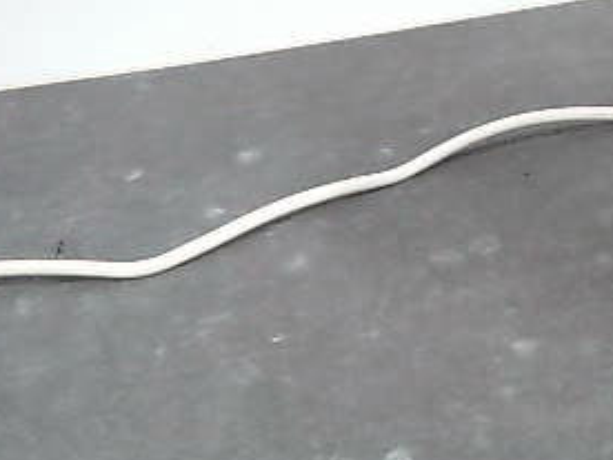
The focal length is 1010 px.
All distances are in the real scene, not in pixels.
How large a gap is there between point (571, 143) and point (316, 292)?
0.176 m

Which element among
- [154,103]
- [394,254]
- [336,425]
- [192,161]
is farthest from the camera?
[154,103]

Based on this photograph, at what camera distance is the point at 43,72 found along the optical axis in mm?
729

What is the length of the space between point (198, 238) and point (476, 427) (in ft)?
0.662

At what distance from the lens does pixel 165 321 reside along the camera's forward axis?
0.421 metres

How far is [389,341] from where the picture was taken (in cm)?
37.8

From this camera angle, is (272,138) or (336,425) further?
(272,138)

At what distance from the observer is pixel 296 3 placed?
2.383 feet

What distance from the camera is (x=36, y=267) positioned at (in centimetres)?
47.1

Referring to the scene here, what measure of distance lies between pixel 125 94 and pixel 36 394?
34.1cm

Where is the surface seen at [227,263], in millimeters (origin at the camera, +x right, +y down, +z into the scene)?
(-35, 15, 457)

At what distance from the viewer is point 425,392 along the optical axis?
1.133 ft

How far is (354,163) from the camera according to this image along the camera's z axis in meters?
0.535

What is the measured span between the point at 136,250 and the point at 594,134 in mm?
238

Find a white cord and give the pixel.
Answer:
(234, 230)

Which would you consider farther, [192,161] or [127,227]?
[192,161]

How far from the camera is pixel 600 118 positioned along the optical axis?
52.8 centimetres

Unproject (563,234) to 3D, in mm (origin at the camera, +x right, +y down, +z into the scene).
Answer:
(110, 1, 428)
